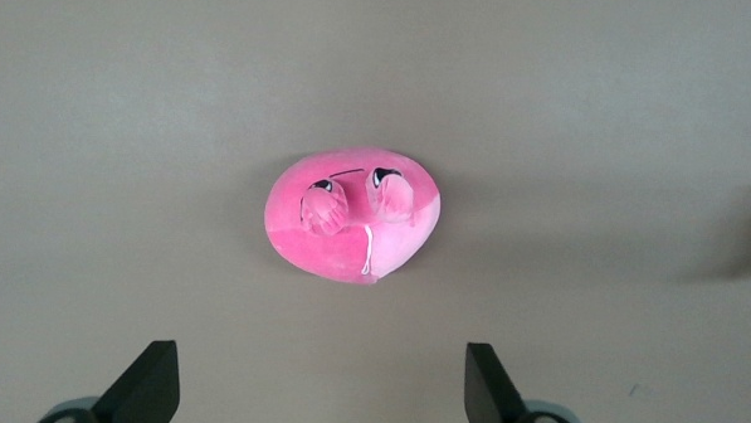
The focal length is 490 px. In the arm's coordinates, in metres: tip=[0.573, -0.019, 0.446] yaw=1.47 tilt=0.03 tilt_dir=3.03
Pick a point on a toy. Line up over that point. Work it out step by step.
Toy: pixel (350, 213)
Spot straight below the gripper: (342, 235)
Gap right in the image: about 0.008 m
Gap up in the image: about 0.021 m
Image right, in the arm's axes = (cos(yaw), sin(yaw)) = (cos(1.47), sin(1.47)) = (0.101, 0.995)
Image up, in the arm's axes = (-sin(yaw), cos(yaw)) = (-0.995, 0.101)
Move = gap right * image right + gap up * image up = 0.008 * (0.101, 0.995) + 0.021 * (-0.995, 0.101) = (-0.020, 0.010) m
New position = tip + move = (0.573, -0.019) + (-0.020, 0.010) = (0.553, -0.009) m
Distance to move = sqrt((-0.020)^2 + 0.010^2) = 0.022 m
Lined up already (within 0.02 m)? 0.022 >= 0.02, so no
